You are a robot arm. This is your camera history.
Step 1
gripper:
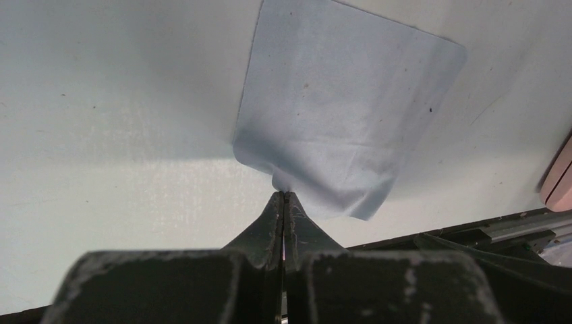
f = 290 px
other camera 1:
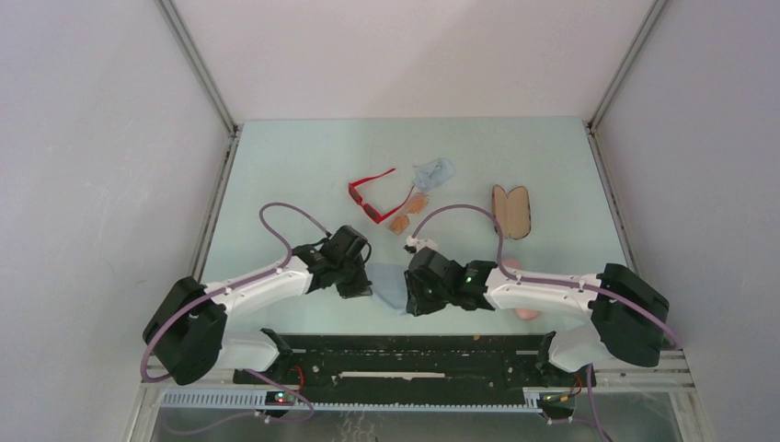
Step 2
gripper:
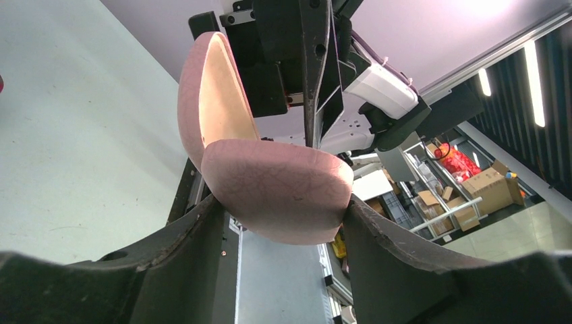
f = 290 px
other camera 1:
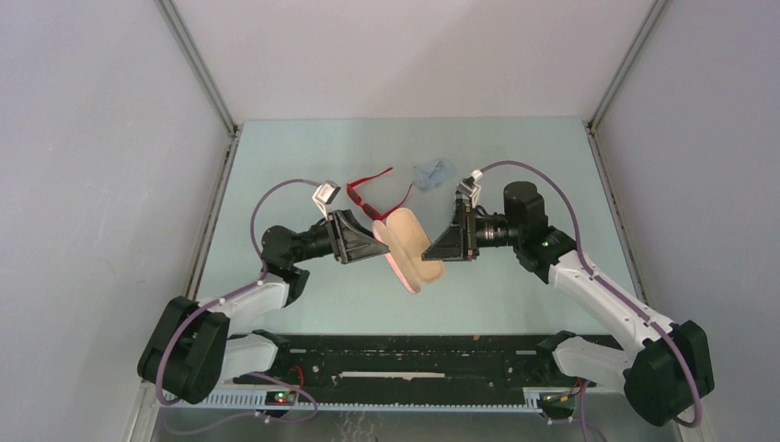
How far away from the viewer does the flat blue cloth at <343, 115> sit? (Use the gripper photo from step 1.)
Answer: approx. 172 mm
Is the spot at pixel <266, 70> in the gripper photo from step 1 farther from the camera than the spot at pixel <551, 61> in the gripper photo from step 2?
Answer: no
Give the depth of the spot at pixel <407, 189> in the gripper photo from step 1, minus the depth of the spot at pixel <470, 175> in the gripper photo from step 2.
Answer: -3828 mm
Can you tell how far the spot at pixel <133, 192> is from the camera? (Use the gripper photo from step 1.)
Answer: approx. 148 mm
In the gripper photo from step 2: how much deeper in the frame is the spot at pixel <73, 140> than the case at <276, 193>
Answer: approx. 256 mm
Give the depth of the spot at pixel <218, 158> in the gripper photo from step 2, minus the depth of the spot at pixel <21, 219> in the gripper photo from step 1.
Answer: -24 mm
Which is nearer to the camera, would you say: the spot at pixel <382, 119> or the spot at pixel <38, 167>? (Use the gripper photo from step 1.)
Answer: the spot at pixel <38, 167>
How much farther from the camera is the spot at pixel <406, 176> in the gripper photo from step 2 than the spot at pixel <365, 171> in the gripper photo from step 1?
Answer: 943 mm
